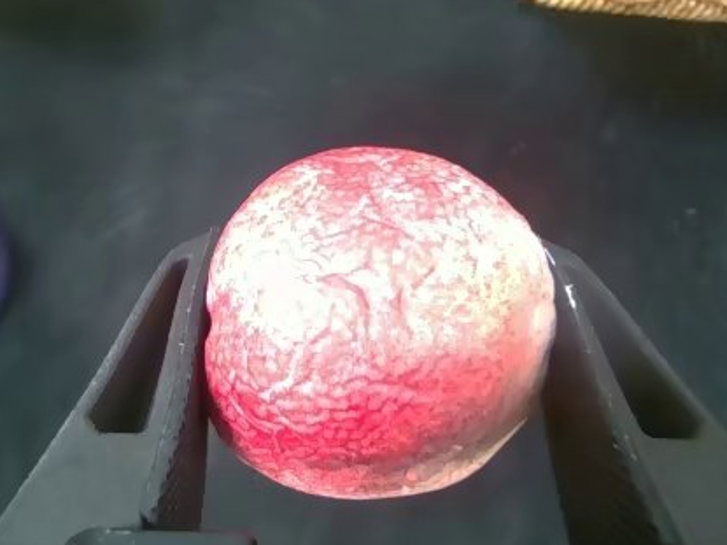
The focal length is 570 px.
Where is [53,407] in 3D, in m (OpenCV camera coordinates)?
(-0.095, 0.041, 0.167)

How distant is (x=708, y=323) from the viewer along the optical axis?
0.565 feet

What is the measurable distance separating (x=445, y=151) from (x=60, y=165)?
11.3 centimetres

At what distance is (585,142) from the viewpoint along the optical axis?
6.59 inches

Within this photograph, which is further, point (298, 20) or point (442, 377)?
point (298, 20)

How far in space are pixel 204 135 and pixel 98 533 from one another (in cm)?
12.2

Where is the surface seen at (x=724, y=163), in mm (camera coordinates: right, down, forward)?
(103, -31, 169)

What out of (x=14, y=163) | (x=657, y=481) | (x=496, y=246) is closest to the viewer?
(x=657, y=481)

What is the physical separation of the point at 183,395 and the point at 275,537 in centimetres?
10.4

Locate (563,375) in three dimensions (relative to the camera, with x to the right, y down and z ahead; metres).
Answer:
(0.037, 0.019, 0.107)

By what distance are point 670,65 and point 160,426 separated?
6.51 inches

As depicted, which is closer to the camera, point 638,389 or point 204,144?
point 638,389

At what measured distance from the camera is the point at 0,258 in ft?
0.534

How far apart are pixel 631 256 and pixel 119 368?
5.63 inches

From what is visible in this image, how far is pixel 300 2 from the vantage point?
0.161 m

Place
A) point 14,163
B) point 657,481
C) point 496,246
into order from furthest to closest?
point 14,163
point 496,246
point 657,481

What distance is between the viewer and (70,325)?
0.541ft

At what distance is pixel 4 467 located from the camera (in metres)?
0.167

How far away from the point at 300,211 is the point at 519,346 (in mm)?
44

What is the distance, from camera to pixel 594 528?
0.305 feet

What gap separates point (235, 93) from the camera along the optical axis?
162mm

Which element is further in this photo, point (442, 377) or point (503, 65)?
point (503, 65)

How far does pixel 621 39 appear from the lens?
16.5 centimetres
